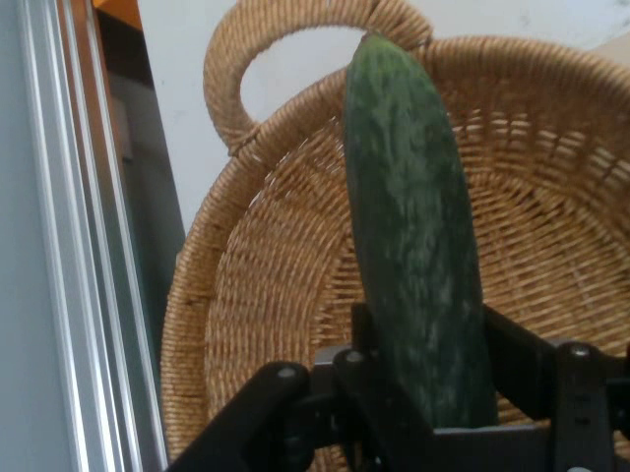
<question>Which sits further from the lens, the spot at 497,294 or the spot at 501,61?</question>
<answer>the spot at 497,294</answer>
